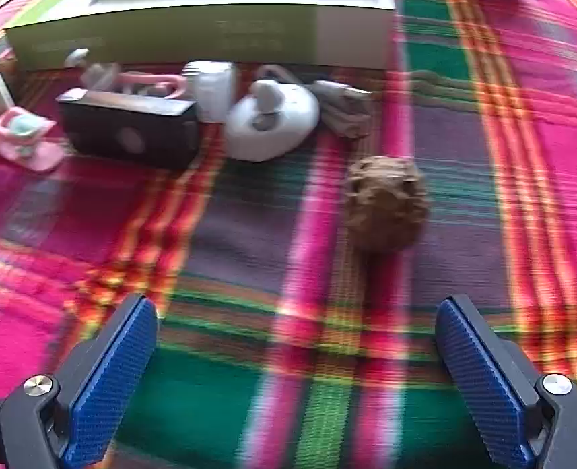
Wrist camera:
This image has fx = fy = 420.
1. Find the distance between the point at x=75, y=223 and the camera.
15.0 cm
2. Find the distance between the point at x=513, y=36 and the camera.
22.6 cm
3. Find the distance between the point at x=76, y=271 and the camera.
13.6 cm
4. Find the distance between the point at x=373, y=383 and the camera.
11.0 cm
5. Find the distance between the point at x=279, y=246 and the camera.
14.0 cm
6. Find the distance between the point at x=194, y=67 and the camera.
16.2 cm
7. how about the point at x=572, y=164, is it farther than 35 cm from the camera
Nope
8. Measure the point at x=572, y=164 to the point at x=75, y=223, straight line.
21.7 cm
